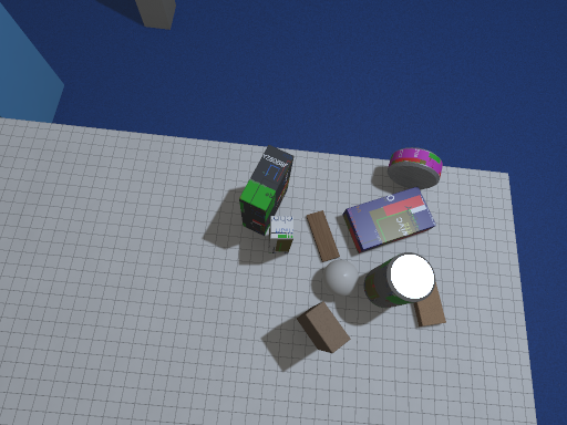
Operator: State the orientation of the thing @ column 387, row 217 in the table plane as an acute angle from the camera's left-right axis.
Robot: ~19°
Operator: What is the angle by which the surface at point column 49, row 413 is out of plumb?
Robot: ~90°
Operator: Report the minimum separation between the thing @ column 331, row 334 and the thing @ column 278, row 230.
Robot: ~0.093 meters
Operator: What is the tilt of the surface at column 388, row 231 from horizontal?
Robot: ~0°
